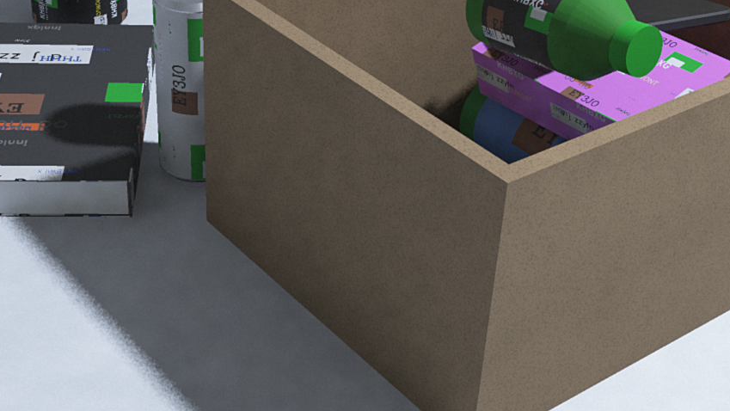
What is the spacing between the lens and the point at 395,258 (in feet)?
2.18

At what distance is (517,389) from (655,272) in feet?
0.35

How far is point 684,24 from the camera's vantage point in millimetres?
833

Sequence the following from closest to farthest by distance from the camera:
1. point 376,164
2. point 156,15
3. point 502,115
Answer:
point 376,164 < point 156,15 < point 502,115

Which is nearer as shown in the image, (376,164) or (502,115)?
(376,164)

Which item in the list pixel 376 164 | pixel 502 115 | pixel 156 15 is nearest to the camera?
pixel 376 164

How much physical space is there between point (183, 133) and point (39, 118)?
11.0 cm

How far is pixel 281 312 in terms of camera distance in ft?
2.48

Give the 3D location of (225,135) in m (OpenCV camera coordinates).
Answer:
(-0.085, -0.043, 0.772)

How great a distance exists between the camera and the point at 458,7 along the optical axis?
2.848 ft

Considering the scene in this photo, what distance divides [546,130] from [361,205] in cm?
21.2

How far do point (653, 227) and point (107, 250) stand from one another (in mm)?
340

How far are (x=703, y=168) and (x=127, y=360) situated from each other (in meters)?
0.34

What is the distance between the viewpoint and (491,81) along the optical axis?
0.85 m

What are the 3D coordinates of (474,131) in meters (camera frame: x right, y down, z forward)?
(0.076, -0.051, 0.882)

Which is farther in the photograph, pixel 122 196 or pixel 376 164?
pixel 122 196

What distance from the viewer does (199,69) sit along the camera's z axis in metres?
0.81

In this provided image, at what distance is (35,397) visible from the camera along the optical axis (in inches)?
26.88

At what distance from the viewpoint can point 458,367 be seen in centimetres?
64.8

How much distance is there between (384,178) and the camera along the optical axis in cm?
64.8

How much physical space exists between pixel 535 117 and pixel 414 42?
9.7 centimetres

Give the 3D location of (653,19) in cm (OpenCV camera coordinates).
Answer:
(19.0, -12.3, 83.1)
